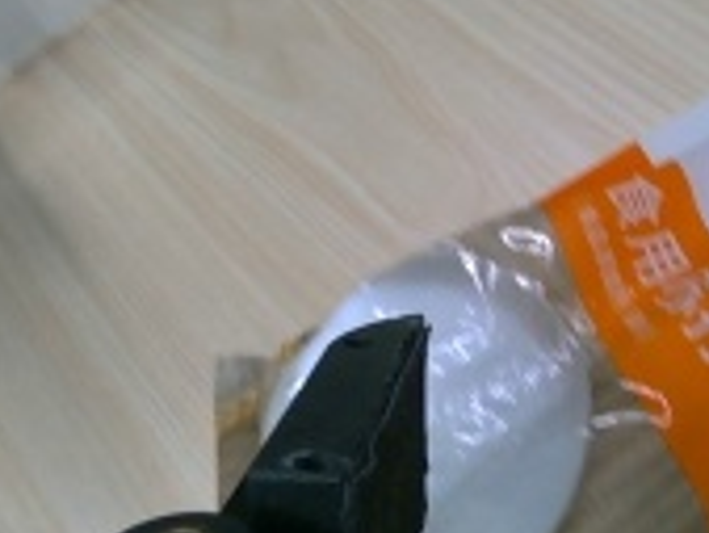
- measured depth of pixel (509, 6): 0.294 meters.
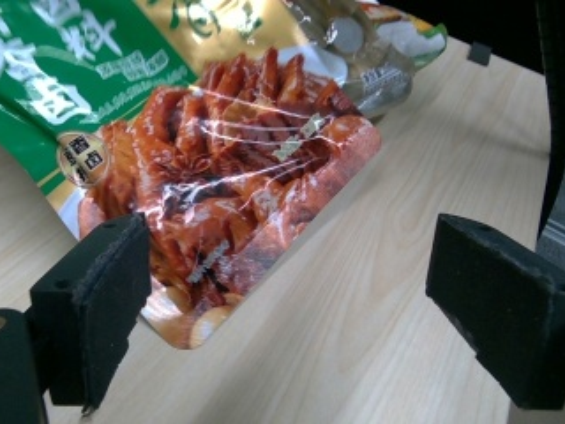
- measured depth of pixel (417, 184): 0.253 meters.
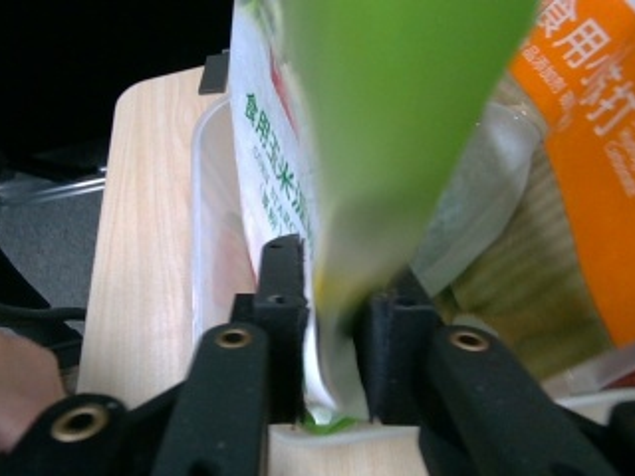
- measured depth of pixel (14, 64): 0.811 meters.
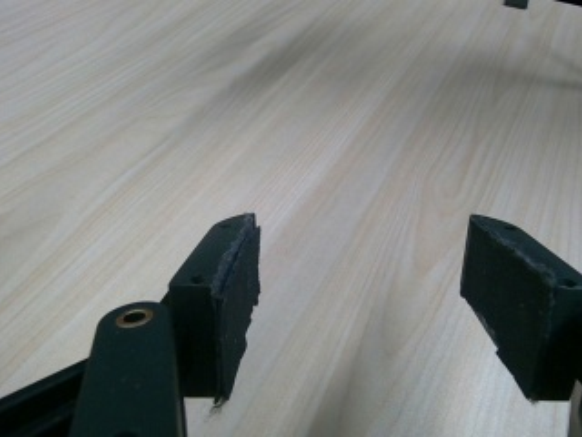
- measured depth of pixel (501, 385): 0.143 meters.
